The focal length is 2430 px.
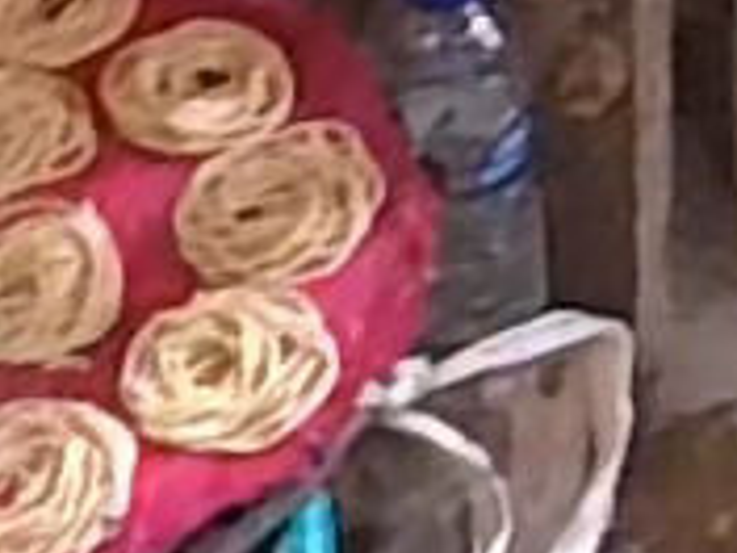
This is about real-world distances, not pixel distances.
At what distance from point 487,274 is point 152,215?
193 mm

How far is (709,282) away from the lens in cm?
108.8

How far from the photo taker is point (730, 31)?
3.503 feet

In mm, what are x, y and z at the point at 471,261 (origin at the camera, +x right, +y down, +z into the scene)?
(43, -6, 1003)

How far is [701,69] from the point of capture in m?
1.100

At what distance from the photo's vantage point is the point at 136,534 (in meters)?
0.758

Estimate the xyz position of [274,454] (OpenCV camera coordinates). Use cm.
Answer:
(-3.0, 5.7, 77.7)

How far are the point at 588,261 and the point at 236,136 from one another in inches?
6.40

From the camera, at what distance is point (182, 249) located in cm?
84.6

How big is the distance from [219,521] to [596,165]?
0.807 ft

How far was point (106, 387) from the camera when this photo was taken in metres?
0.802

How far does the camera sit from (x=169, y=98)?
90.1 cm

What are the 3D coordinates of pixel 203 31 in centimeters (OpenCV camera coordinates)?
(-6.3, -9.4, 92.9)

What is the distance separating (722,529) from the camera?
0.987 meters

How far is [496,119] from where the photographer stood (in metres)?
0.933
